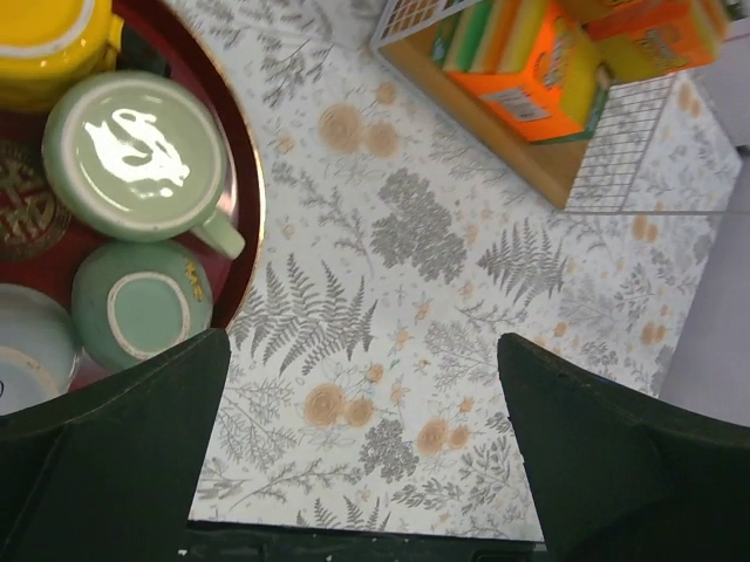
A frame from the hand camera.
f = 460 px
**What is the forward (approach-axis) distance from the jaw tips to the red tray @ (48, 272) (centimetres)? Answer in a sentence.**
Ignoring sideways offset, the red tray is ahead of the fingertips along the gripper's pointing direction by 10.2 cm.

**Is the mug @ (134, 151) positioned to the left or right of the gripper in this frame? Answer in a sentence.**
To center on the mug @ (134, 151), the arm must translate left.

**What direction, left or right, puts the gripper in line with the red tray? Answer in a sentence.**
The red tray is positioned to the gripper's left.

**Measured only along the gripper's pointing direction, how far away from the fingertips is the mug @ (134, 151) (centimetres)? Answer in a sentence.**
The gripper's remaining advance to be level with the mug @ (134, 151) is 10.5 cm.

